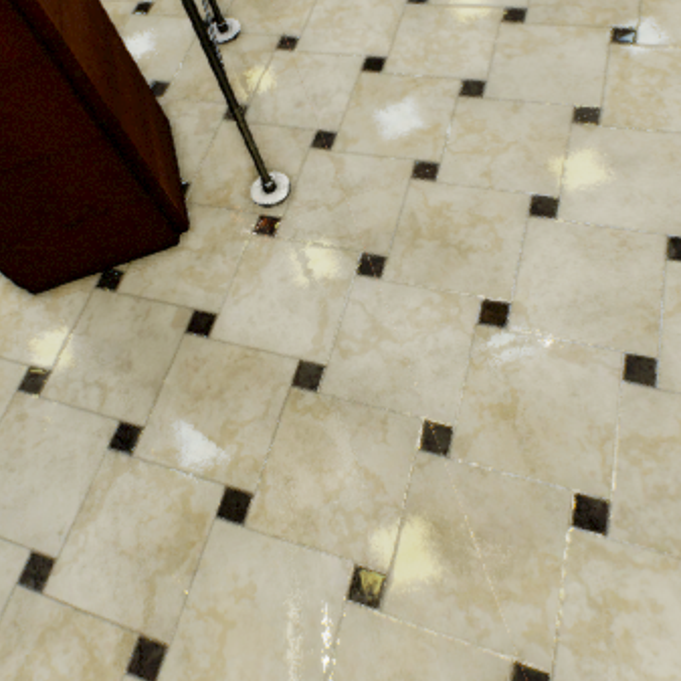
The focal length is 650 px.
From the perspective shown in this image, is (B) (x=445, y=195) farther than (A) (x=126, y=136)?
Yes

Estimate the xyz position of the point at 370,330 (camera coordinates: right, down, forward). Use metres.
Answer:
(0.10, -0.05, 2.14)

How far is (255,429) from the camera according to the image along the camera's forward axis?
2074 millimetres

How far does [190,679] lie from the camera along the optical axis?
6.02 ft

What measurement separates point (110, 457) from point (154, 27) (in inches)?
82.5

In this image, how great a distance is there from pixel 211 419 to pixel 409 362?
66cm

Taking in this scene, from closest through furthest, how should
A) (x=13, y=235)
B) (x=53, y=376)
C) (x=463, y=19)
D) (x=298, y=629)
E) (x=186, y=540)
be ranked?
(x=298, y=629) < (x=186, y=540) < (x=13, y=235) < (x=53, y=376) < (x=463, y=19)

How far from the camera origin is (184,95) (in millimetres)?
2733

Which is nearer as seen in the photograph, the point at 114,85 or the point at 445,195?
the point at 114,85

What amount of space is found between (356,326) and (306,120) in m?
0.96

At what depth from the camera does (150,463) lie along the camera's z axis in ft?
6.85

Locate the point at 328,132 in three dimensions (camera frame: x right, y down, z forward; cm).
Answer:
(-5, -85, 251)

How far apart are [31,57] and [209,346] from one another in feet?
3.46

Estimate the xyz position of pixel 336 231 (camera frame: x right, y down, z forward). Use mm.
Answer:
(-18, -407, 2314)

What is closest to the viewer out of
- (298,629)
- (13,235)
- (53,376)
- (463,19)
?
(298,629)

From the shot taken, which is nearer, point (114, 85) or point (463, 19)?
point (114, 85)

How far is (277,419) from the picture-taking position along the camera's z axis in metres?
2.07

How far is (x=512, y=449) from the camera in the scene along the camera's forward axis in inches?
75.6

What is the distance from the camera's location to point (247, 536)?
1953 mm

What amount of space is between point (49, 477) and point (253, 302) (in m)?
0.86

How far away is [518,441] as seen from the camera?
75.9 inches

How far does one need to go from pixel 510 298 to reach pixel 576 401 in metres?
0.37

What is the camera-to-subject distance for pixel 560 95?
2384 mm
